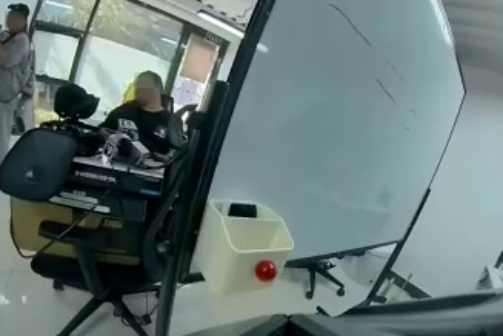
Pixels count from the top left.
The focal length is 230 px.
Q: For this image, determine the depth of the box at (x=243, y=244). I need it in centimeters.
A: Close to 35.7 centimeters.
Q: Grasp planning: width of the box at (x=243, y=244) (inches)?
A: Something like 5.2 inches.
